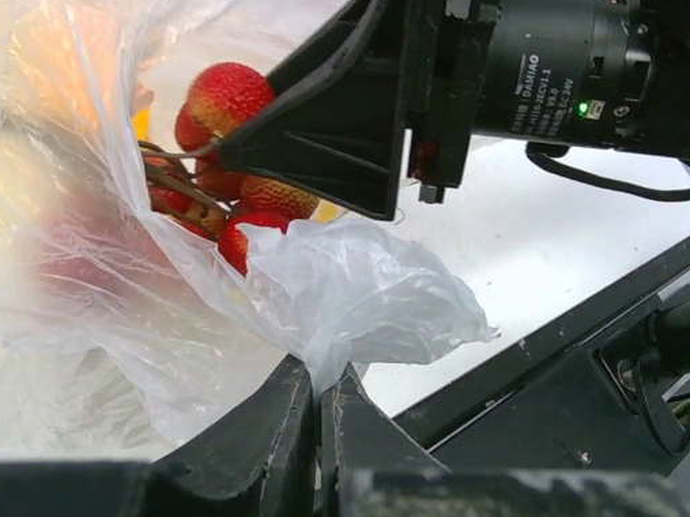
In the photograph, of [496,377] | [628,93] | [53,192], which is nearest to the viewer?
[628,93]

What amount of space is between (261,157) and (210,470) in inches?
7.17

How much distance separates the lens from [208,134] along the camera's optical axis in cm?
24.9

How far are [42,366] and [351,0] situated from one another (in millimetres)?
257

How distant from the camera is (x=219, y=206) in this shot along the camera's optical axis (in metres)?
0.260

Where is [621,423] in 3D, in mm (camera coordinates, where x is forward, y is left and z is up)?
(523, -250, -149)

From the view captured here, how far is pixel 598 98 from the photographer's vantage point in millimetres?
201

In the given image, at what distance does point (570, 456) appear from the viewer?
0.482 meters

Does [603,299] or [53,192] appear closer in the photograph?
[53,192]

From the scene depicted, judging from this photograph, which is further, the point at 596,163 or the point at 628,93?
the point at 596,163

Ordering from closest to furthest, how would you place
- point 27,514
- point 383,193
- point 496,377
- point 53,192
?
point 27,514 → point 383,193 → point 53,192 → point 496,377

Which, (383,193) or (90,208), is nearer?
(383,193)

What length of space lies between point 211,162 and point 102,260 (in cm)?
11.5

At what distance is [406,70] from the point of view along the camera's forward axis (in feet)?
0.620

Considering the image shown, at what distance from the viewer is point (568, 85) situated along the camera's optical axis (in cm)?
19.9

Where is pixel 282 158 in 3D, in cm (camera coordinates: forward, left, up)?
(23.9, 2.5, 4.0)

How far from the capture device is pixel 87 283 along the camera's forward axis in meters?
0.323

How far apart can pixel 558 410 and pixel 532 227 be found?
0.186 meters

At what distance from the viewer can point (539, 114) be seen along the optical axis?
208mm

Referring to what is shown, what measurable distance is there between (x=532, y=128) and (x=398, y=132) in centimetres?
4.8

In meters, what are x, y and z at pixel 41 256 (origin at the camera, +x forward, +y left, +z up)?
(0.323, 0.167, 0.001)

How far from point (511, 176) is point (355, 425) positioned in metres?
0.562

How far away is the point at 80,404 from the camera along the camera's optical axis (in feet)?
1.096
